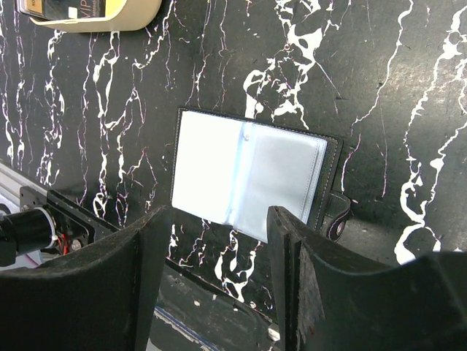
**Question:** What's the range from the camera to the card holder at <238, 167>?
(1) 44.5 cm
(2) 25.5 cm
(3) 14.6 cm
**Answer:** (2)

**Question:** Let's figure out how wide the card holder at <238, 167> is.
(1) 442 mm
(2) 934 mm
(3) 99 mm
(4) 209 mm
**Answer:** (3)

